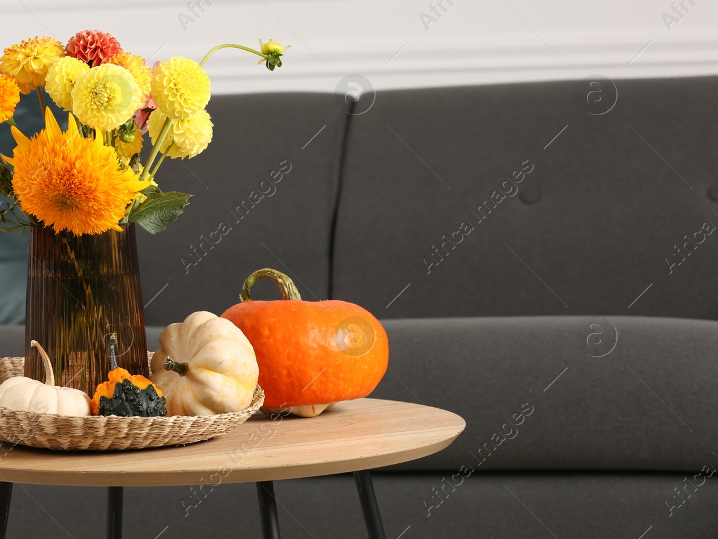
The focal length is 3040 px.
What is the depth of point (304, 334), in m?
3.22
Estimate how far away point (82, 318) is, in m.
3.10
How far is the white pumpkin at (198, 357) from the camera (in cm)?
310.8
